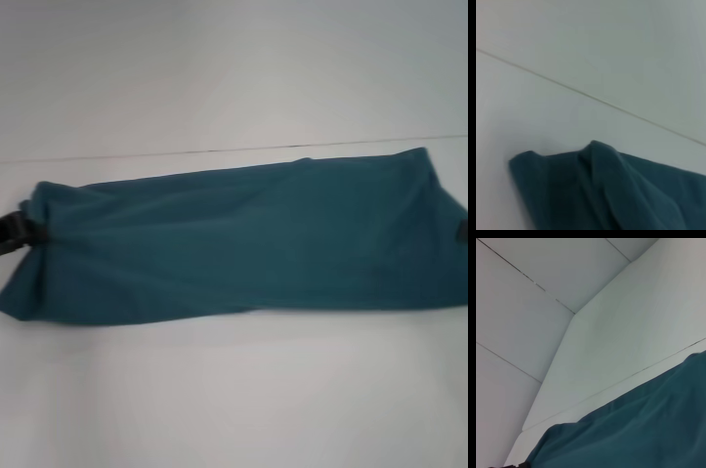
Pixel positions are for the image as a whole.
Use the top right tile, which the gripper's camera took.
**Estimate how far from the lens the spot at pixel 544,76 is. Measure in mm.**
335 millimetres from the camera.

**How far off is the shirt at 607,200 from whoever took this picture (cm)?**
About 28.2 centimetres.

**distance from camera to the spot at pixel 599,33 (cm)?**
Its depth is about 43.0 centimetres.

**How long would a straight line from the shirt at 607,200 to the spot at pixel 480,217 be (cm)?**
Straight line: 8.8 centimetres.

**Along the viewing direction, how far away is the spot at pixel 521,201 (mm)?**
That's 255 millimetres.

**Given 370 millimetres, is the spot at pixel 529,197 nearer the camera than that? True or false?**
True.

